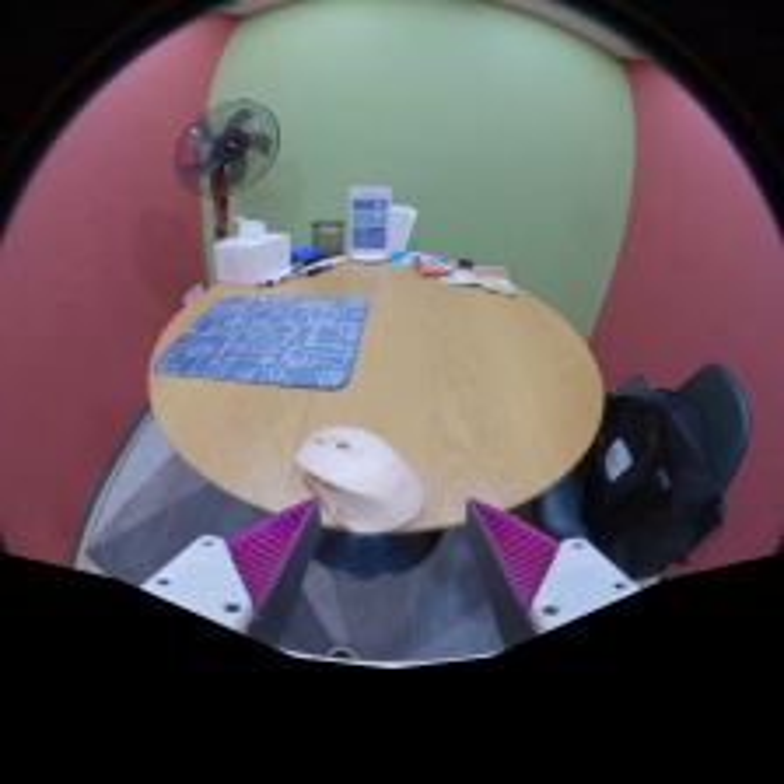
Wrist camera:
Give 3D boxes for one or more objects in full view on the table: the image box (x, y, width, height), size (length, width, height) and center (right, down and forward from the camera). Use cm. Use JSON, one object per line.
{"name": "white computer mouse", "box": [294, 427, 130, 105], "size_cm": [9.9, 6.2, 4.4], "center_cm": [-2.8, 7.0, 23.3]}

